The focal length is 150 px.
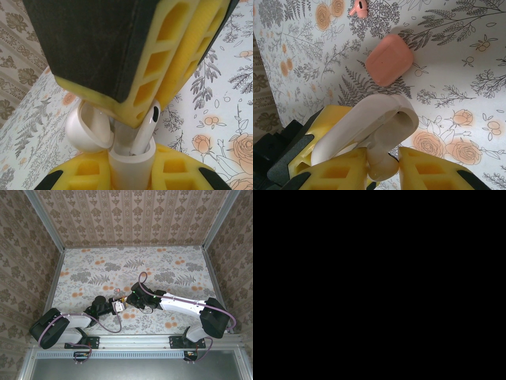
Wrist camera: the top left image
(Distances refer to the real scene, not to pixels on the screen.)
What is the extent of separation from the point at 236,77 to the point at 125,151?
0.566 ft

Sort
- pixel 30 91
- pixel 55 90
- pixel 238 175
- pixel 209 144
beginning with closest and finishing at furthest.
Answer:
pixel 238 175, pixel 209 144, pixel 55 90, pixel 30 91

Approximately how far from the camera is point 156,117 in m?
0.072

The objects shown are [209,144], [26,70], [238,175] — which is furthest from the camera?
[26,70]

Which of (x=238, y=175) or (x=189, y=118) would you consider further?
(x=189, y=118)

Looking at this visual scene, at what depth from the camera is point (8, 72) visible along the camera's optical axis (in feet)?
1.697

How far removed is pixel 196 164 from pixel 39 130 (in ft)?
1.166

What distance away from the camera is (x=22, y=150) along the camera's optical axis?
1.061 feet

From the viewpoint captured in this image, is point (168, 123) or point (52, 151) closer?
point (168, 123)

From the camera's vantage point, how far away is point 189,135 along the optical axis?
166 millimetres

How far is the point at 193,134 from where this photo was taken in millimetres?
164

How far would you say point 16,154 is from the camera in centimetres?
32.7

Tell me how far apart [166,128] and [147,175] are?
126mm

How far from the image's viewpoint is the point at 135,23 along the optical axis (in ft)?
0.094

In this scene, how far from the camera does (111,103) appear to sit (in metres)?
0.043

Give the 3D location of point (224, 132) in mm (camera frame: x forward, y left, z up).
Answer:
(150, -95, -37)

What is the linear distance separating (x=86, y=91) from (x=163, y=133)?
0.497ft

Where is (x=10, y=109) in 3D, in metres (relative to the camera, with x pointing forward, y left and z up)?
(0.514, 0.396, -0.048)

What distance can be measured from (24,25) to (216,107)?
2.254 ft

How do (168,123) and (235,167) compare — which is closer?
(235,167)

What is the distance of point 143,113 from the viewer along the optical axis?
2.55 inches

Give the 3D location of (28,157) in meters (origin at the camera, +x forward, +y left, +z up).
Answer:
(0.297, 0.194, -0.122)

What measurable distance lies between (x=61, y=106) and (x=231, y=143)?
0.322m
